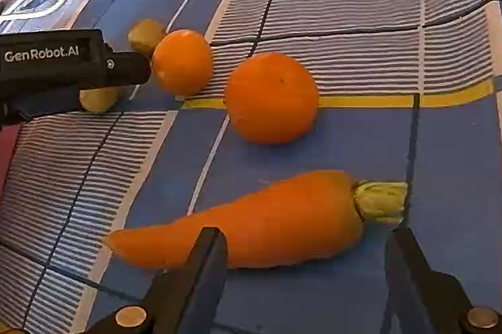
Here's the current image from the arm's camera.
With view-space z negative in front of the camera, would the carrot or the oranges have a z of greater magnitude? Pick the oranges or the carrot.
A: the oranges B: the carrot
A
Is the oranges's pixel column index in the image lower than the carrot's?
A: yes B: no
A
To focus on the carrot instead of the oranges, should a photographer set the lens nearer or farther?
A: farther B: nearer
B
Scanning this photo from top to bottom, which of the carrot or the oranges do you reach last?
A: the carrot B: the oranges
A
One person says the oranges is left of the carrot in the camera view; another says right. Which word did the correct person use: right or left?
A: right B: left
B
